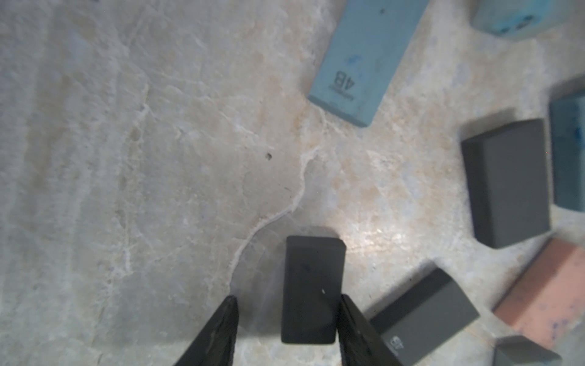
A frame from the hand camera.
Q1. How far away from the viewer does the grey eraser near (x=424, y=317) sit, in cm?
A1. 9.0cm, roughly.

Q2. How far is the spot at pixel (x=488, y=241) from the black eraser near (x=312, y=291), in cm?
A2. I'd say 7.7cm.

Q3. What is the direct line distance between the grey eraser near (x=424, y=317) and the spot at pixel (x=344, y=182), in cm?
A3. roughly 6.6cm

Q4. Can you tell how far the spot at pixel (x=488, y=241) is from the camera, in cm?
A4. Its depth is about 8.6cm.

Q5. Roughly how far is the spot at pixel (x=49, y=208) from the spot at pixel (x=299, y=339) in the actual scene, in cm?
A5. roughly 11.7cm

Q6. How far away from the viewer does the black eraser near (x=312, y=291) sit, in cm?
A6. That's 8.5cm.

